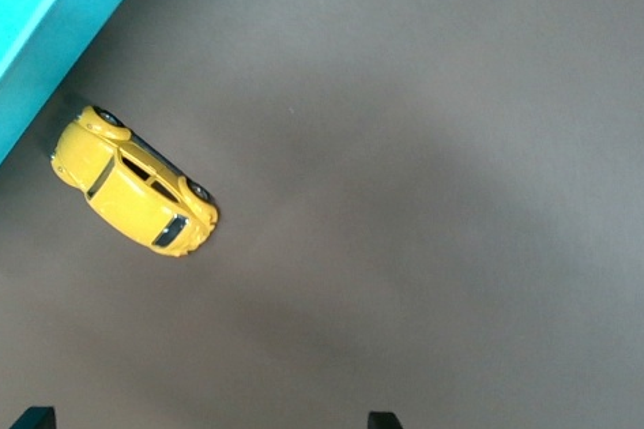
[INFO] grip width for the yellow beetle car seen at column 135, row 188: 5.3 cm
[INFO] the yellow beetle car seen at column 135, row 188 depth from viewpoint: 30.0 cm
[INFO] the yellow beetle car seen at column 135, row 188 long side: 10.3 cm
